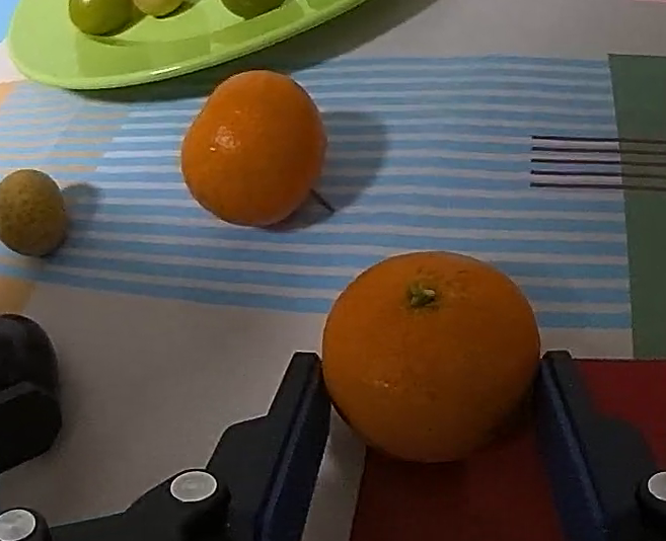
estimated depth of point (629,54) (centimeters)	18
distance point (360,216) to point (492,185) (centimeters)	4
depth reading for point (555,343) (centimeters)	13
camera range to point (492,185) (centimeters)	16
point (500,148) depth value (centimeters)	17
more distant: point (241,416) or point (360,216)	point (360,216)
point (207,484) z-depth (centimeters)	8
